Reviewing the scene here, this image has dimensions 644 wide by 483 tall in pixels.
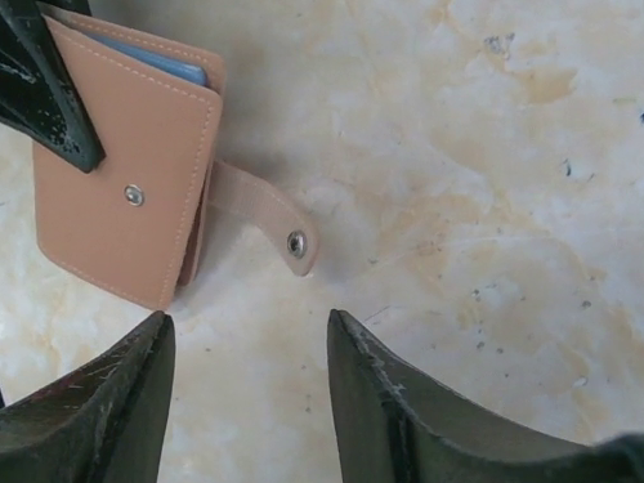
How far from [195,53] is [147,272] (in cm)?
8.9

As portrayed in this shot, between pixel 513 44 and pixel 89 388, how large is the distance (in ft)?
0.70

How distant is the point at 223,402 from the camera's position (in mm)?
241

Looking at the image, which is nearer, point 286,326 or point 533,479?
point 533,479

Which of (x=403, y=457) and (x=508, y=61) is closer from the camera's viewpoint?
(x=403, y=457)

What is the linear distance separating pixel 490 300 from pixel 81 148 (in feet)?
0.55

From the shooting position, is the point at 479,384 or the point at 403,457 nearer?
the point at 403,457

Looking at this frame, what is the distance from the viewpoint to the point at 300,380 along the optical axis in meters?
0.24

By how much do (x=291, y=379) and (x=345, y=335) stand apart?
0.385ft

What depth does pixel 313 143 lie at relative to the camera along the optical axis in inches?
9.48

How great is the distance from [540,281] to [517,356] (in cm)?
3.1

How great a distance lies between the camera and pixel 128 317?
0.25m

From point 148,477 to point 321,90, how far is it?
17.7 cm

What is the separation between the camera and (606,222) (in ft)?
0.75

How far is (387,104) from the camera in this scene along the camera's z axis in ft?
0.78

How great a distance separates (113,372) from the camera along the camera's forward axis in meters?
0.09

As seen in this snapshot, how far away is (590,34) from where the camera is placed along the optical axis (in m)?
0.23

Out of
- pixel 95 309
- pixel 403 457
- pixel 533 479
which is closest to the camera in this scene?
pixel 533 479

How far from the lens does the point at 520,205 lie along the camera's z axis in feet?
0.76

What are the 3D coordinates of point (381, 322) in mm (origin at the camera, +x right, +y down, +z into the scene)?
(24, 34, 236)

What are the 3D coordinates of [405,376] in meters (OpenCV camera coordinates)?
(0.014, 0.024, 0.101)

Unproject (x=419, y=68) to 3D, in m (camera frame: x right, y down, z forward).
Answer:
(0.040, -0.072, 0.238)

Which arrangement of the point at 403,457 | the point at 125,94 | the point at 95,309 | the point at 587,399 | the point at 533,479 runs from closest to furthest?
the point at 533,479, the point at 403,457, the point at 125,94, the point at 587,399, the point at 95,309
